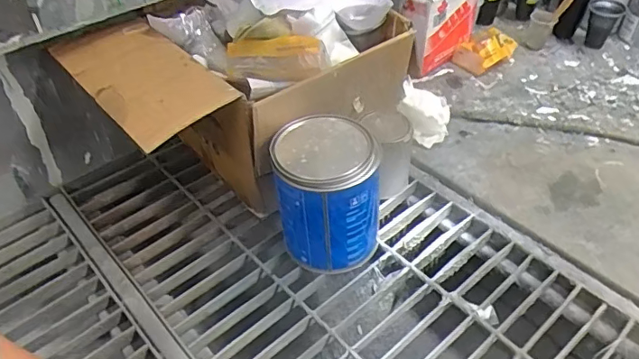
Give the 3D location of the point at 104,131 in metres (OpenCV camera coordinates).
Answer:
(-0.443, -0.099, 1.058)

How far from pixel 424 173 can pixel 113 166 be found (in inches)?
25.86

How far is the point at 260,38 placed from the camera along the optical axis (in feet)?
2.694

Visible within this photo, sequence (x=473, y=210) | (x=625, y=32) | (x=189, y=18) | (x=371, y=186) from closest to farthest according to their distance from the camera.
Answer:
(x=371, y=186)
(x=189, y=18)
(x=473, y=210)
(x=625, y=32)

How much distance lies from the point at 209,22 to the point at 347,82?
26.6 centimetres

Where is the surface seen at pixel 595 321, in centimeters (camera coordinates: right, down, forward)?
(42.9, 22.1, 80.0)

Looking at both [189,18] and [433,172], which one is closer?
[189,18]

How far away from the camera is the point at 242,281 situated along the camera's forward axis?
2.847 ft

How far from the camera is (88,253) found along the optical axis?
0.922 m

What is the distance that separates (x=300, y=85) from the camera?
0.819 m

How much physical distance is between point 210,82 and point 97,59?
219mm

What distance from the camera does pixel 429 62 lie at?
131.2 cm

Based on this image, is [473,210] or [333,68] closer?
[333,68]

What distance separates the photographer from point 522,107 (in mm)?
1214

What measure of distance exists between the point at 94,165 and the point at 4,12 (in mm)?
407

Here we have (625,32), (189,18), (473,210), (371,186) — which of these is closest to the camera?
(371,186)

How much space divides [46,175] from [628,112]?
1.275 meters

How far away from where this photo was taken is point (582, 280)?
85.0cm

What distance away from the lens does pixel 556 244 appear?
907 mm

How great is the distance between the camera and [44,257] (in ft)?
3.113

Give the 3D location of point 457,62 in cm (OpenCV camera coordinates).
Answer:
(36.3, -30.8, 135.5)

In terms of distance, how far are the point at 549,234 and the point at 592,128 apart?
1.217 feet

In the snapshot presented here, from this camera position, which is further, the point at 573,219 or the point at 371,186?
the point at 573,219
